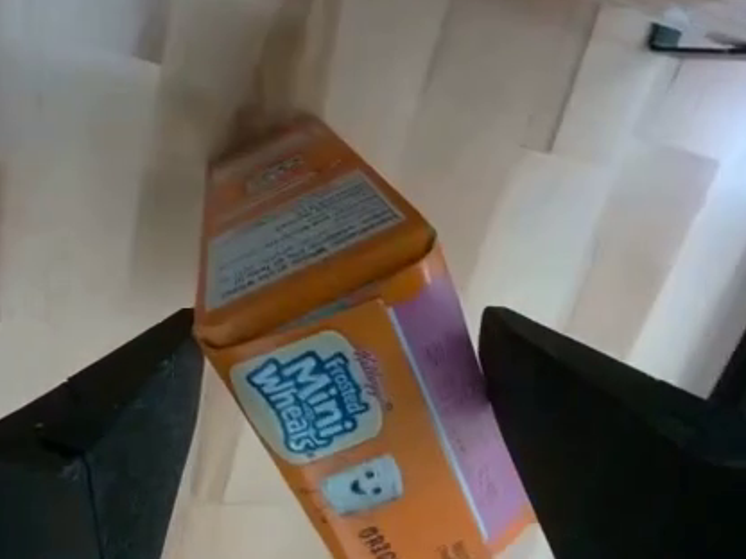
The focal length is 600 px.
- Hand cam up/down from the tool axis for the orange box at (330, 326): up
